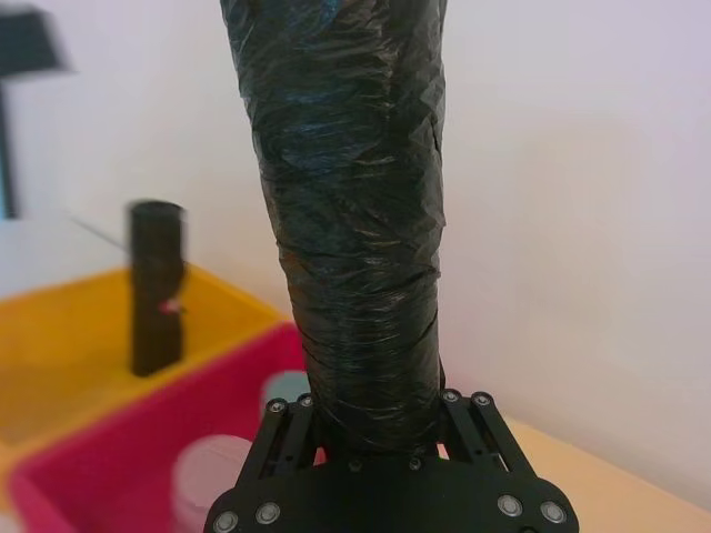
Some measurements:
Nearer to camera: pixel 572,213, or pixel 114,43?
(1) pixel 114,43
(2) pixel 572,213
2
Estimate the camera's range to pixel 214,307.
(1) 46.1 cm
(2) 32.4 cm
1
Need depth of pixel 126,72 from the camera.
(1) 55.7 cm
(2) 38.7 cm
1
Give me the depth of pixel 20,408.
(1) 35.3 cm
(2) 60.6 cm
1
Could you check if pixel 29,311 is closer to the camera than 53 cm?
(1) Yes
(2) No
1
